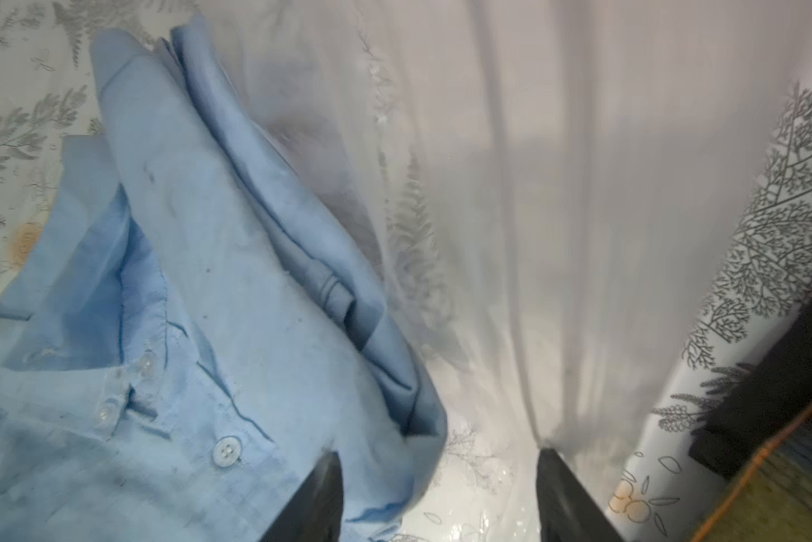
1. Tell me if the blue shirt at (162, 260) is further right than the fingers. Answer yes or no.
no
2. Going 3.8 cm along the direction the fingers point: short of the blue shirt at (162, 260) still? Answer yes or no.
yes
